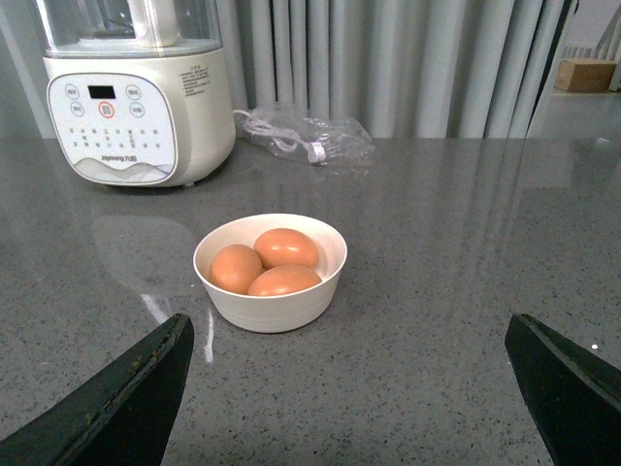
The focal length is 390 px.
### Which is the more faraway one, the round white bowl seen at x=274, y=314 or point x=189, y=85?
point x=189, y=85

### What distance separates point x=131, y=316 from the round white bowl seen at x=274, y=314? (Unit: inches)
4.8 inches

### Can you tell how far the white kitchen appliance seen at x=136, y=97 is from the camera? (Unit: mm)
422 millimeters

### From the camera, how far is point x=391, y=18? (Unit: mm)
621 millimeters

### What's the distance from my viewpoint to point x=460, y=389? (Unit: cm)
24.2 centimeters

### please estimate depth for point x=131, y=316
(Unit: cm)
30.2 centimeters

